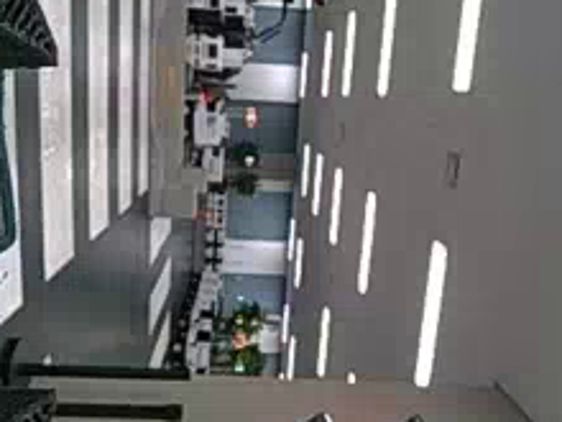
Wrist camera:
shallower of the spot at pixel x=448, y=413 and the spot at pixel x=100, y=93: The spot at pixel x=448, y=413.
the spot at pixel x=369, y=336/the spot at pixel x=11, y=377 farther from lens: The spot at pixel x=369, y=336.
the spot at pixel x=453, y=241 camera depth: 13.7 ft.
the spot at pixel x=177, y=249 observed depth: 32.9 ft.
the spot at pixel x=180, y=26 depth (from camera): 24.2 ft.
